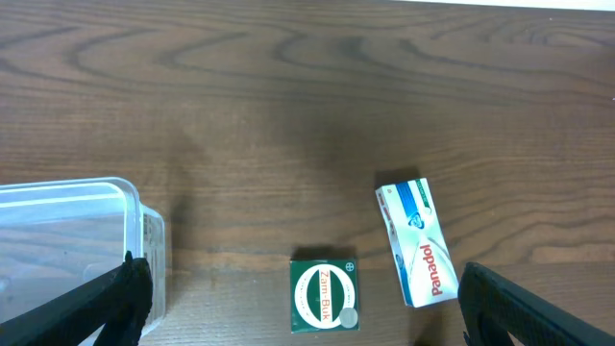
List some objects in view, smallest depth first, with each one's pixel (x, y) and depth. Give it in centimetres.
green Zam-Buk box: [324, 293]; 28.6 cm
white Panadol box: [427, 275]; 29.5 cm
clear plastic container: [56, 237]; 30.2 cm

